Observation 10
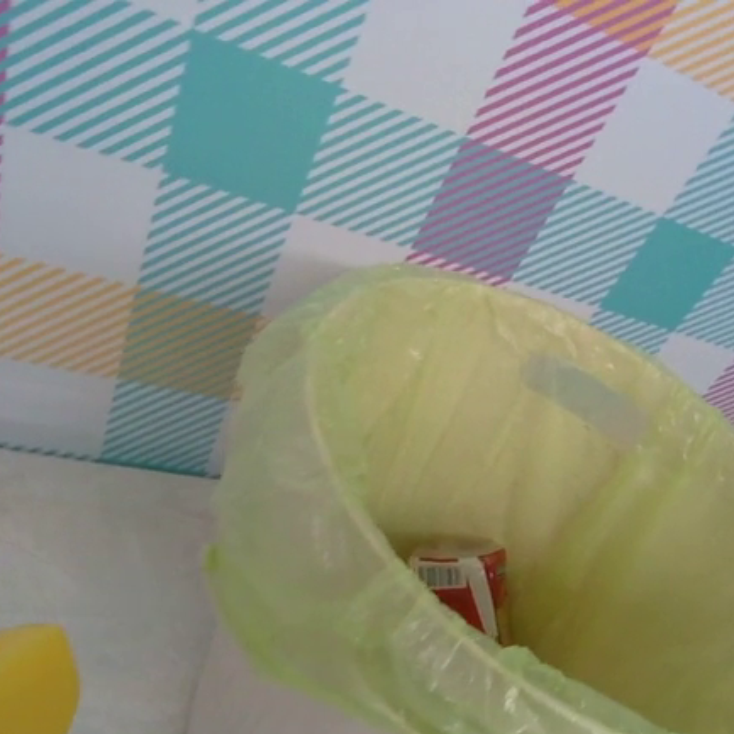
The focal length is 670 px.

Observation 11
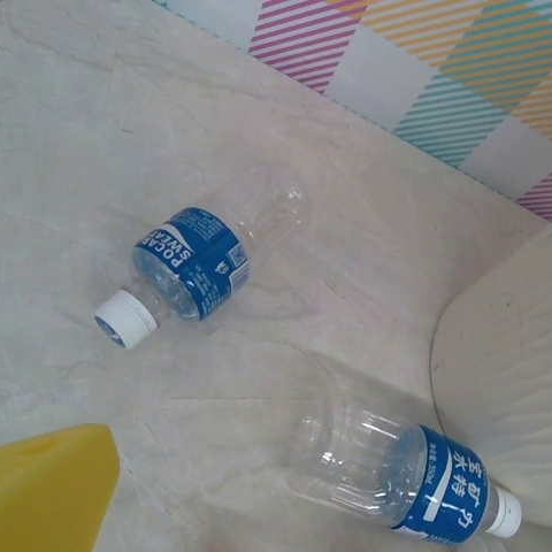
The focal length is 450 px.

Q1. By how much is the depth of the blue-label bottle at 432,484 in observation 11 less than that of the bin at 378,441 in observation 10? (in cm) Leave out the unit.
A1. 14.9

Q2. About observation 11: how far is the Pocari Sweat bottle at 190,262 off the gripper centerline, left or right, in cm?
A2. left 8.7

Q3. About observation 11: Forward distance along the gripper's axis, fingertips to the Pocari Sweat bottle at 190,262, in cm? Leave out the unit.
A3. 17.3

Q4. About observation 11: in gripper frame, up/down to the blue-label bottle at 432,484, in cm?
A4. down 15.9

